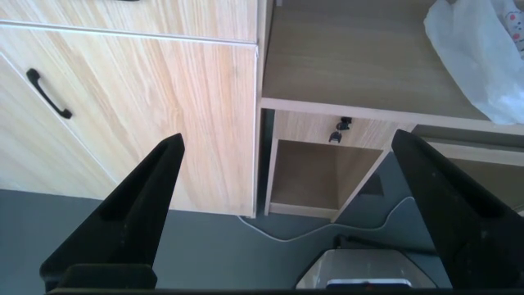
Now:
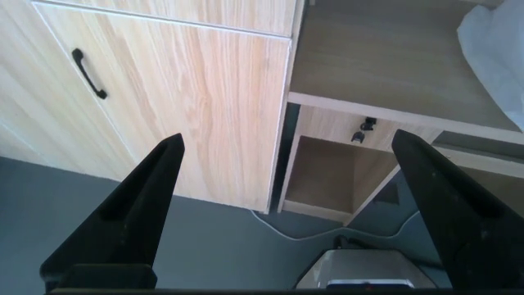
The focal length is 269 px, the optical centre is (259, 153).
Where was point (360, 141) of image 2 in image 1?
[338, 140]
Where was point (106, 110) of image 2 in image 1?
[74, 129]
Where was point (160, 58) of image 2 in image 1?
[123, 73]
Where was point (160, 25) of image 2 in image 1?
[119, 39]
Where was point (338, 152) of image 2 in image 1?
[320, 149]
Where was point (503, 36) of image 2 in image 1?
[466, 27]
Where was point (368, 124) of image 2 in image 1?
[343, 123]
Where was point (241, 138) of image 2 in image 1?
[218, 147]
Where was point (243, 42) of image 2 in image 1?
[208, 51]
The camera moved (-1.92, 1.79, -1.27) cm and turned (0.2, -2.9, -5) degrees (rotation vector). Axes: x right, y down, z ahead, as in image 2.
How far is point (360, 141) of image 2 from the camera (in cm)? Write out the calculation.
Same point in image 1: (338, 140)
Lens distortion: small
Without the rotation = (338, 140) rotated by (-0.2, 2.9, 5) degrees = (354, 148)
Disparity in y = 148 - 141 = 7 px, too small to triangulate
Depth: about 58.7 cm
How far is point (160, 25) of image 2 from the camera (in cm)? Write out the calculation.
Same point in image 1: (119, 39)
Lens distortion: small
Without the rotation = (119, 39) rotated by (-0.2, 2.9, 5) degrees = (146, 32)
Disparity in x = 146 - 160 = -14 px
Pixels from centre = 146 - 259 = -113 px
Depth = (focal length * move right - pixels from centre * move ahead) / disparity = (269 * (-1.92) - (-113) * (-1.27)) / (-14) = (-516.48 - 143.51) / (-14) = -659.99 / (-14) = 47.1 cm
